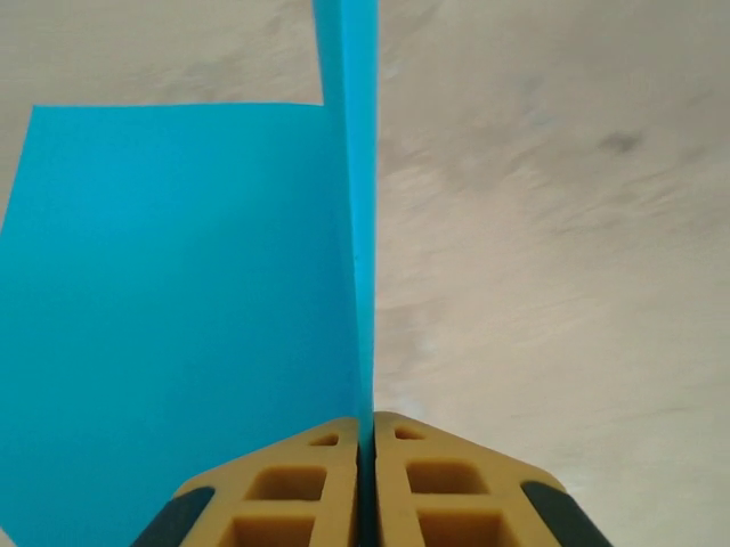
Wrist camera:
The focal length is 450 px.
> checking depth order, pixel <459, 475> or pixel <431, 234> nearer the camera?
pixel <459, 475>
> Camera distance of pixel <259, 96> (cm)? Digits only.
32.7
> how far away is pixel <112, 24> from pixel <259, 96>
(Unit: cm) Digits only.
12.4
> Next, the distance between pixel <431, 234> and pixel <272, 47>. (Unit: cm) Digits only.
19.1
